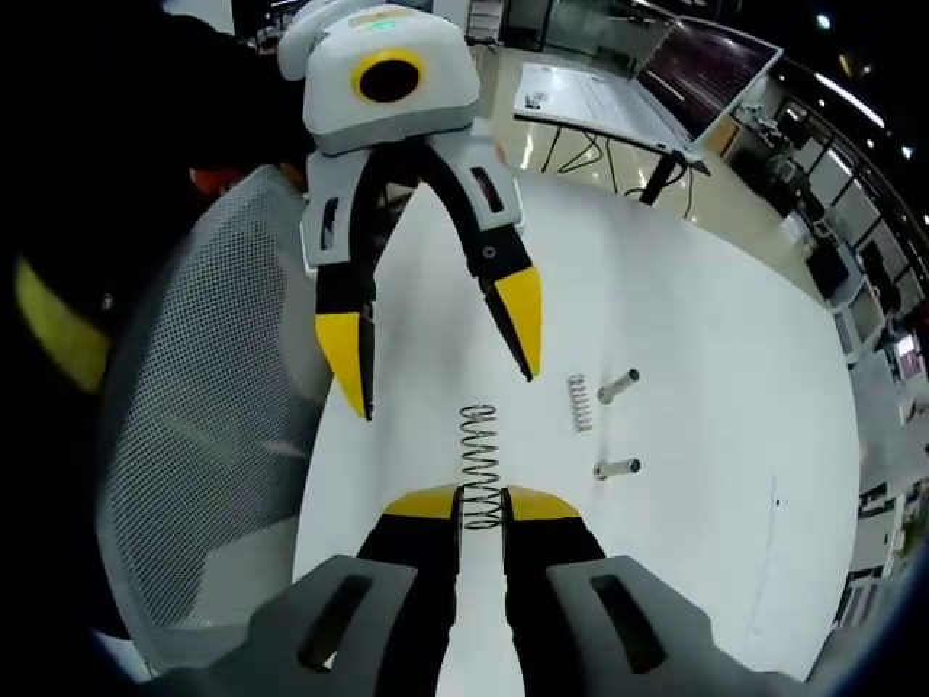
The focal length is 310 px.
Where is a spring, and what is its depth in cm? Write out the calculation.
Pixel: (578, 395)
Endpoints: (575, 375), (585, 430)
Apparent size = √((585 − 575)² + (430 − 375)²) = 56 px
Actual size ≈ 5.3 cm
Depth = focal length × actual size / apparent size = 310 × 5.3 / 56 = 29.3 cm
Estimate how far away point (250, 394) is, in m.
0.212
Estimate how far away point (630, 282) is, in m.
0.351
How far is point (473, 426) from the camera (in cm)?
26.5
